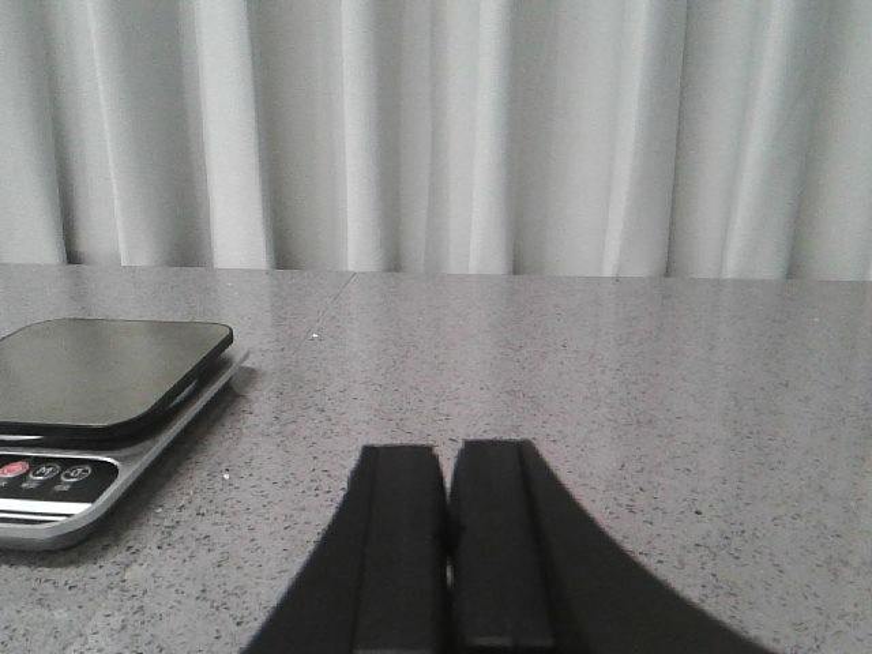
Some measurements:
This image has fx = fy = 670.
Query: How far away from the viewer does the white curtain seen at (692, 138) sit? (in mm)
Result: around 672 mm
